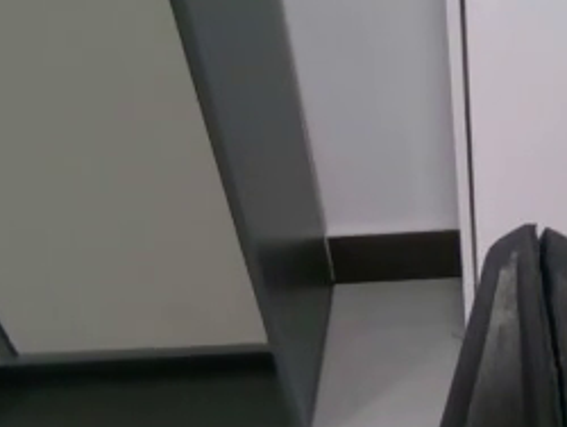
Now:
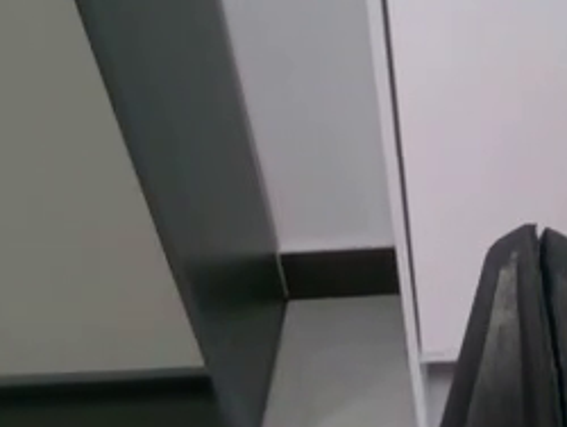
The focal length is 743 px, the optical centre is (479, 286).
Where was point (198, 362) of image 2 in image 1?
[262, 339]
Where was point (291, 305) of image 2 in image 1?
[337, 289]
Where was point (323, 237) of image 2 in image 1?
[374, 221]
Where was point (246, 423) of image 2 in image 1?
[302, 401]
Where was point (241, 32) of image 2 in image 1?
[297, 20]
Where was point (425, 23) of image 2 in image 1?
[497, 6]
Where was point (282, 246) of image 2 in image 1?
[330, 230]
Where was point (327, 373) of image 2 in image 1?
[377, 354]
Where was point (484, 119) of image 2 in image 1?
[549, 100]
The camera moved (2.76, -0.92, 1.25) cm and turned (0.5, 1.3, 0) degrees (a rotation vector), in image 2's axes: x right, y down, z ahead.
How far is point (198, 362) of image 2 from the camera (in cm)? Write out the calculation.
Same point in image 1: (262, 339)
Lens distortion: small
Corrected for the turn = (262, 339) rotated by (-0.5, -1.3, 0) degrees = (243, 346)
Shift in x = 243 − 198 = 45 px
Pixels from centre = 243 − 479 = -236 px
Depth = (focal length × move right − pixels from centre × move ahead) ÷ shift = (743 × 2.76 − (-236) × 1.25) ÷ 45 = (2050.68 − (-295)) ÷ 45 = 2345.68 ÷ 45 = 52.1 cm
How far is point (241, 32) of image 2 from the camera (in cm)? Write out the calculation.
Same point in image 1: (297, 20)
Lens distortion: small
Corrected for the turn = (297, 20) rotated by (-0.5, -1.3, 0) degrees = (280, 26)
Shift in x = 280 − 241 = 39 px
Pixels from centre = 280 − 479 = -199 px
Depth = (focal length × move right − pixels from centre × move ahead) ÷ shift = (743 × 2.76 − (-199) × 1.25) ÷ 39 = (2050.68 − (-248.75)) ÷ 39 = 2299.43 ÷ 39 = 59.0 cm
